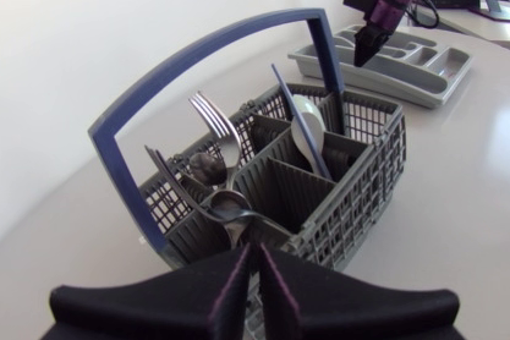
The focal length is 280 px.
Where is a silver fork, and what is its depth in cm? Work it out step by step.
Position in the image: (218, 122)
Opposite edges: (205, 97), (236, 171)
Span in the image = √((236 − 205)² + (171 − 97)²) = 80 px
Physical span ≈ 5.7 cm
Distance from the camera = focal length × physical span ÷ span in the image = 280 × 5.7 ÷ 80 = 19.9 cm
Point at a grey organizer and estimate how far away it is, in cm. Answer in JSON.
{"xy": [416, 71], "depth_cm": 42.7}
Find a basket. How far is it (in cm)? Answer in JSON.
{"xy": [327, 210], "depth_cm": 16.2}
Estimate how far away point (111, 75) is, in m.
0.578
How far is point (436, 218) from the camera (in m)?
0.251
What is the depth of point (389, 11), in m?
0.345
